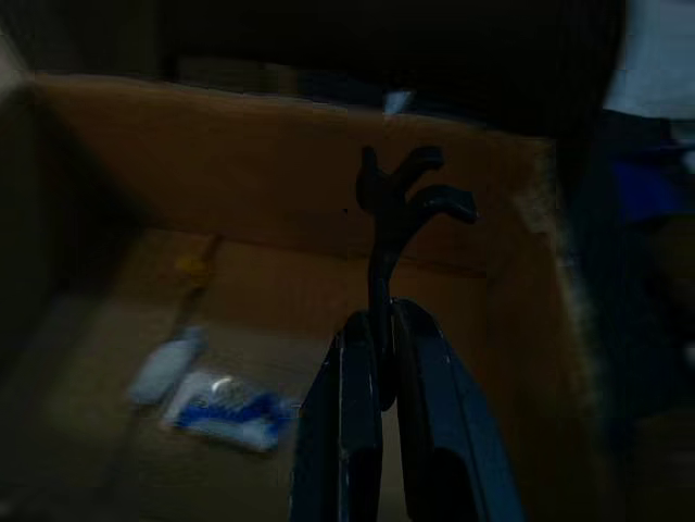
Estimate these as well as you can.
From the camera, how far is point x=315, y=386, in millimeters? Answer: 81mm
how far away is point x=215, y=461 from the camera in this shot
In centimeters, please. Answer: 34cm
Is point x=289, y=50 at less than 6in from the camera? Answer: no
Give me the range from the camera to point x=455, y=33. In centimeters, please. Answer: 35cm
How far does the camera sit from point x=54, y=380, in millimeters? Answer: 378mm
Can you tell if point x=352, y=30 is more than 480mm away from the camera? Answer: no
